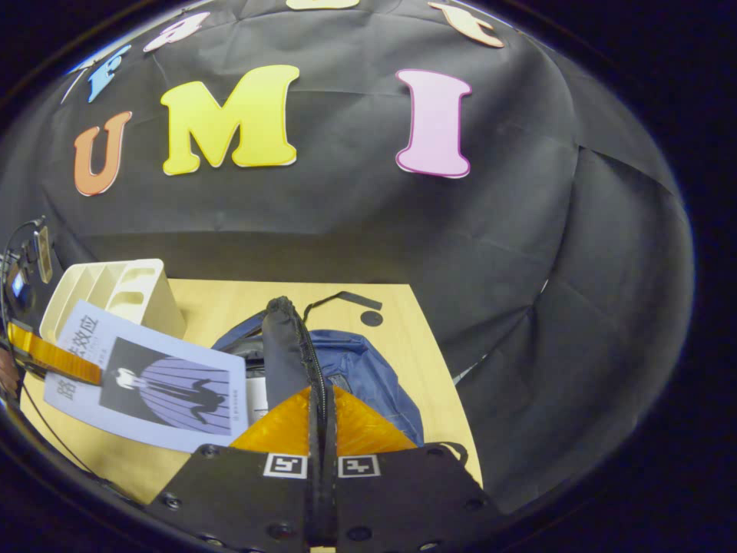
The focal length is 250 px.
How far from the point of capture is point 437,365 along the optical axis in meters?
0.514

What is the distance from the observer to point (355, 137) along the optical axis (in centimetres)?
47.3

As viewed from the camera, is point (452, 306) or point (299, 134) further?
point (452, 306)

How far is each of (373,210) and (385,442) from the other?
558 mm

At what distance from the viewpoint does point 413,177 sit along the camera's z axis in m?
0.533

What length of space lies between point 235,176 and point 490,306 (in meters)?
0.841

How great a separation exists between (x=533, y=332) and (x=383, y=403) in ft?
2.065

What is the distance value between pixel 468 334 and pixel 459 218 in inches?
18.76

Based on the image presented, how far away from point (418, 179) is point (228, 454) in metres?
0.600

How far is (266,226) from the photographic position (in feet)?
1.881

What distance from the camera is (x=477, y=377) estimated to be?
2.877ft

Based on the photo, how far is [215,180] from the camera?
0.493m

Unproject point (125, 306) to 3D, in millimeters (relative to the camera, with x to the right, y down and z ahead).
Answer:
(-466, 53, 317)

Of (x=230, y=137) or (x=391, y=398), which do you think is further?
(x=230, y=137)

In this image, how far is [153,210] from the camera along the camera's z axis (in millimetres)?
495

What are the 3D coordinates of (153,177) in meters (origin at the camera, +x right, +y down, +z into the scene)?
(-0.549, -0.333, 0.445)

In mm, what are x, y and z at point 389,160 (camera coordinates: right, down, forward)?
(57, -288, 507)

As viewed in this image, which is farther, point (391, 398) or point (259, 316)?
point (259, 316)

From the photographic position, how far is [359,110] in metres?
0.437

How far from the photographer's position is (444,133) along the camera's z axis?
0.469 metres

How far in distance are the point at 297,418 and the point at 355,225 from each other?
55.0cm

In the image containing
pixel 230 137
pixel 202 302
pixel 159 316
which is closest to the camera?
pixel 159 316

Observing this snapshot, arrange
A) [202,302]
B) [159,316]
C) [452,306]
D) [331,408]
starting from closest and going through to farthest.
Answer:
[331,408]
[159,316]
[202,302]
[452,306]
